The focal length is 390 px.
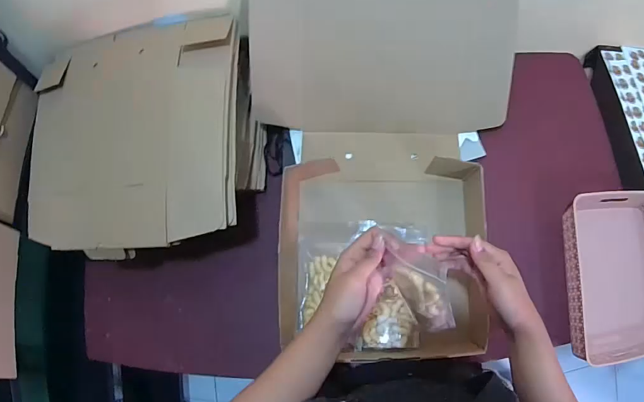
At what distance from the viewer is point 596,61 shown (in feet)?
2.382

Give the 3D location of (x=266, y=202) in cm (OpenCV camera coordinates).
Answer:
(-10.9, 0.4, 74.8)

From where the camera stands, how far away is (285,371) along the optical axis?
0.398 meters

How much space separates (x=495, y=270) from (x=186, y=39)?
0.610m

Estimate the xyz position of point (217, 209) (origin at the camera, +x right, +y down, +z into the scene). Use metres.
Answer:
(-0.156, 0.015, 0.563)

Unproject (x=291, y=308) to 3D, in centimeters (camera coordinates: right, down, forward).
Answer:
(-5.4, 17.4, 61.3)

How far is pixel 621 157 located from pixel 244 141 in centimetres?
82.3

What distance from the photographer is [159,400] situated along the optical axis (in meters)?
1.266

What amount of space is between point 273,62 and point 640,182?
0.800 metres

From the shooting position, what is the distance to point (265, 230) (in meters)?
0.730

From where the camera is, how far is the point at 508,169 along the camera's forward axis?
2.309 feet

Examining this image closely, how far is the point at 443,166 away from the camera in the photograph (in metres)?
0.634

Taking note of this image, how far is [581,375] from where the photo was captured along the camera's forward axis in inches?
45.87

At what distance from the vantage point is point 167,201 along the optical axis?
0.570m

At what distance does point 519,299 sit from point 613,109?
0.633 metres

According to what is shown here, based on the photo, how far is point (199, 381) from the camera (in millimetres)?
1367
